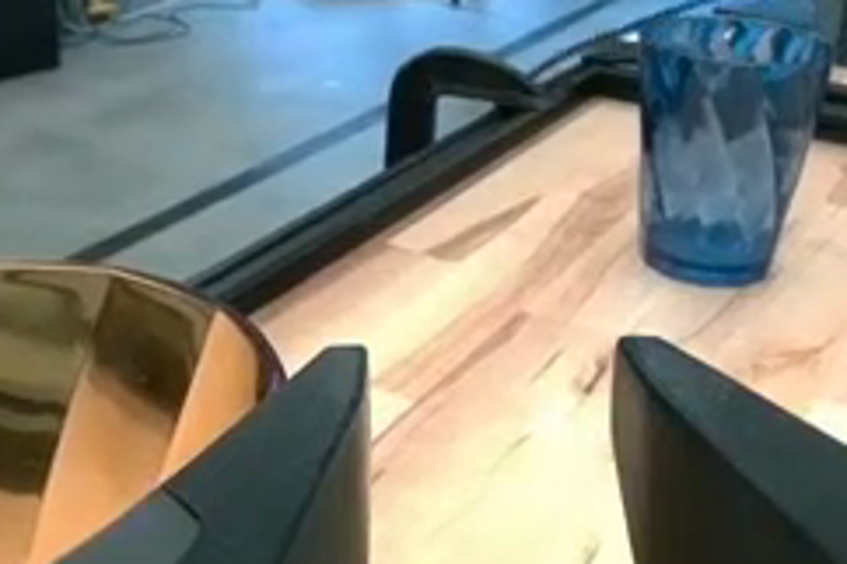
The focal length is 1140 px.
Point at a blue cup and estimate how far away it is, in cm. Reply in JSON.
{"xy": [733, 64], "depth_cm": 49.3}
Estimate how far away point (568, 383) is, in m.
0.457
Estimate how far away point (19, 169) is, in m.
2.886
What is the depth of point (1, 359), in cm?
19.0
